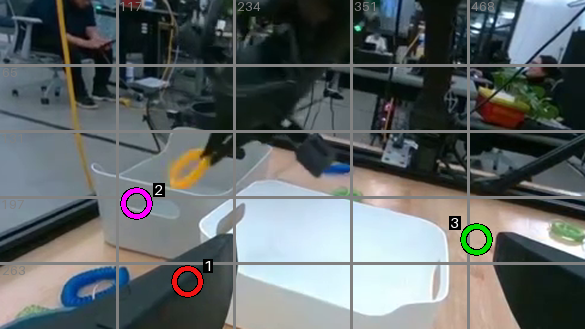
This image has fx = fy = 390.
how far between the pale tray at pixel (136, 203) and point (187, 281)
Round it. About 12 inches, straight-line.
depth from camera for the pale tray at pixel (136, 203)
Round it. The pale tray at pixel (136, 203) sits about 14 inches away.
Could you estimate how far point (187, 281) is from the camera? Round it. Roughly 3 inches from the viewpoint.
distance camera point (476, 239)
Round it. 20 inches or so.
